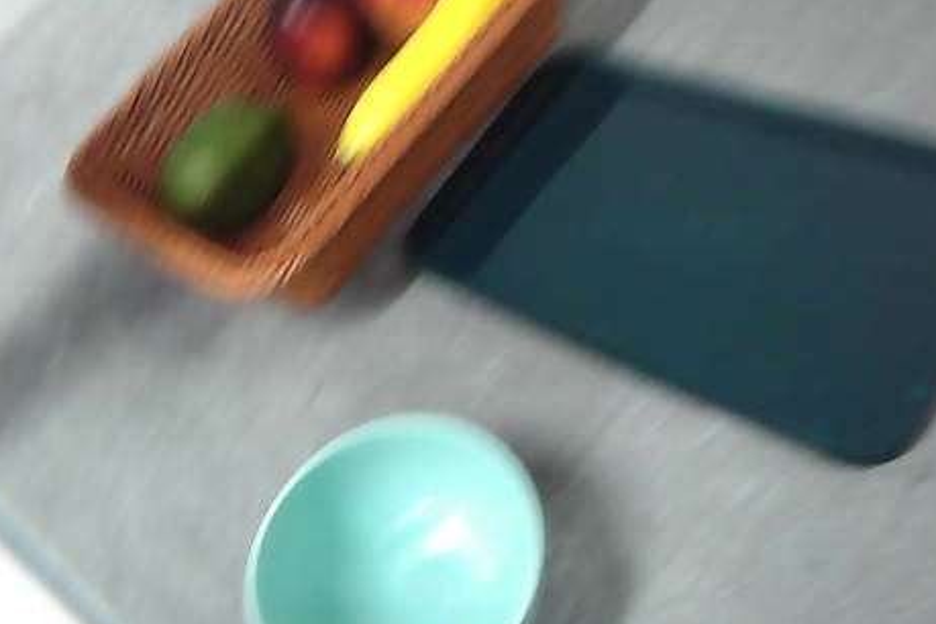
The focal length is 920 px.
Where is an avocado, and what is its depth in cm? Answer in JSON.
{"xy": [227, 166], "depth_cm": 50.7}
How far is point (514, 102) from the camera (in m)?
0.512
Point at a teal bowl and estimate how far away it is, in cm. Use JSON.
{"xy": [400, 541], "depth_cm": 41.0}
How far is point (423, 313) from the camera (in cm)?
47.1
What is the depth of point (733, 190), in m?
0.438
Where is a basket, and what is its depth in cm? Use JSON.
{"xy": [304, 245], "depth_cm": 43.4}
